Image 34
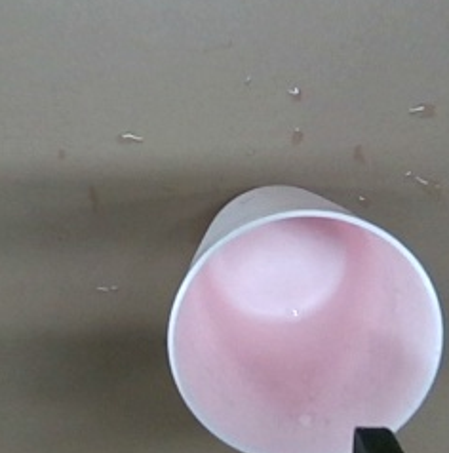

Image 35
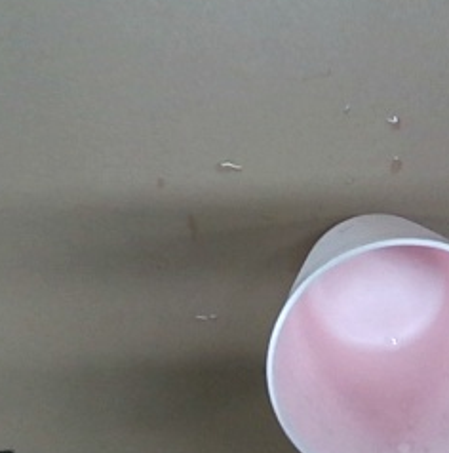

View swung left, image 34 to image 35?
yes
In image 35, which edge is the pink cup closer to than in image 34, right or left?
right
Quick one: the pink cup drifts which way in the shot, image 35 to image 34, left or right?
left
